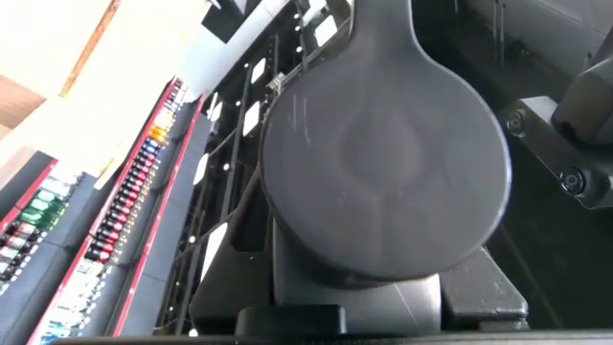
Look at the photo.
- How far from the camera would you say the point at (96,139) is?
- Maybe 0.842 m.
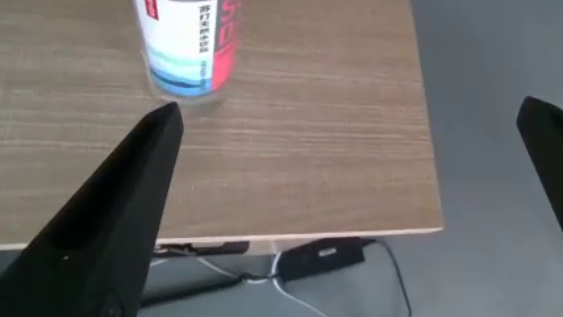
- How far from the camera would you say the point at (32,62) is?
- Maybe 0.311 m.
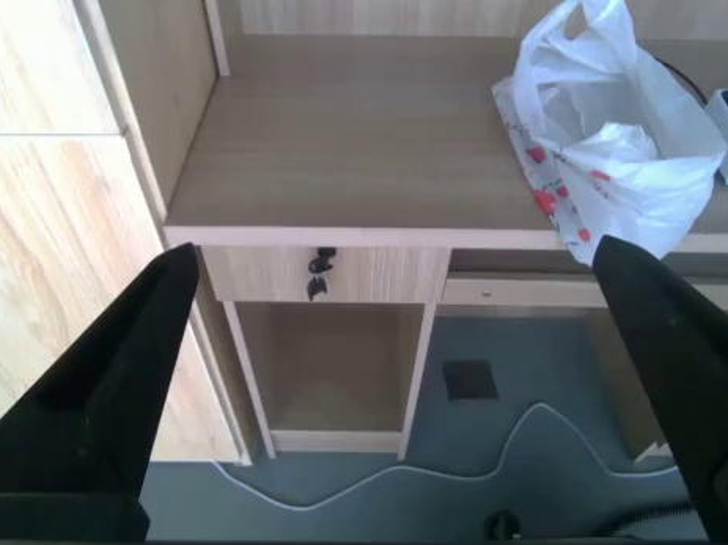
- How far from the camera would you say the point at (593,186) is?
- Maybe 0.519 m.
